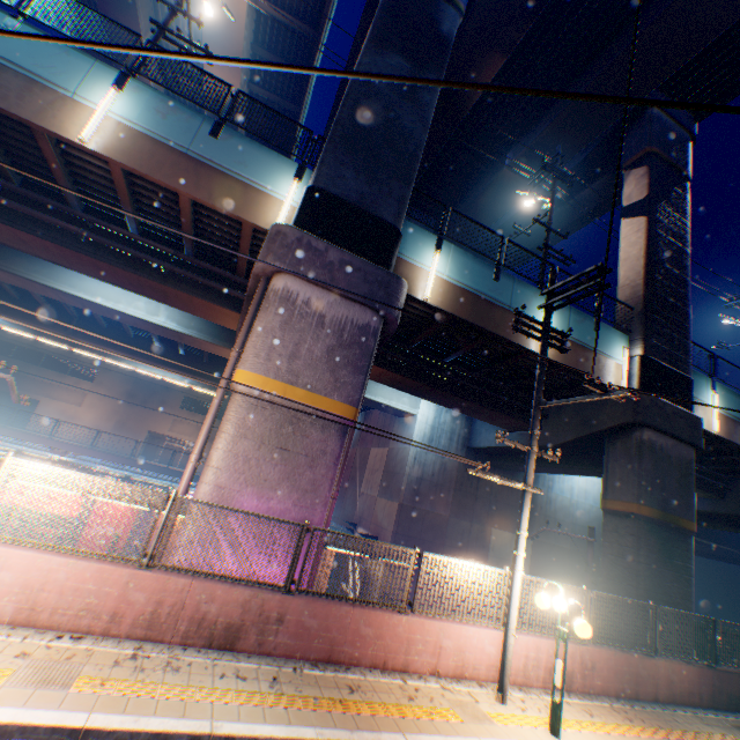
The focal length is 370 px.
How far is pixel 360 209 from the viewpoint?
36.1 feet

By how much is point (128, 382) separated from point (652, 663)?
50785mm

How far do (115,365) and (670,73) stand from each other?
53.7 metres

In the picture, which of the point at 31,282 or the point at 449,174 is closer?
the point at 31,282

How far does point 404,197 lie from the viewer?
38.8ft

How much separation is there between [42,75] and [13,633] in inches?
478

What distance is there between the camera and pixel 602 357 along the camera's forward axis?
48.4 feet

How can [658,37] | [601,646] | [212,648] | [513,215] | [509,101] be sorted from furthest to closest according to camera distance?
[513,215], [509,101], [658,37], [601,646], [212,648]

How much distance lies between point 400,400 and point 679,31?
20330 millimetres

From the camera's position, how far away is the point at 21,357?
42062mm

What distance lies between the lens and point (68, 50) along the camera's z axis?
955 centimetres

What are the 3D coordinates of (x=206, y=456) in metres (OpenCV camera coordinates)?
(-20.35, 10.72, 46.03)

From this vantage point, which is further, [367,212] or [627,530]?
[627,530]

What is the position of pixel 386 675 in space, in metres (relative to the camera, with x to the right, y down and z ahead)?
(0.32, 5.80, 7.02)

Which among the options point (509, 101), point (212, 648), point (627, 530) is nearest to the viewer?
point (212, 648)

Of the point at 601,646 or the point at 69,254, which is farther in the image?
the point at 69,254

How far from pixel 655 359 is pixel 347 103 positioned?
48.8 ft

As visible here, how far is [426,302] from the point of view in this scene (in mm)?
12148

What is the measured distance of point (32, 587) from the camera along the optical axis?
559 centimetres

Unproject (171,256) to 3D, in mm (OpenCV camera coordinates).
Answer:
(-6737, -3869, 12570)

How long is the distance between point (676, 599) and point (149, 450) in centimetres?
5027

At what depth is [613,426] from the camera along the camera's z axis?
14078 mm

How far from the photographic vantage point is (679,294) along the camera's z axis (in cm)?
1636
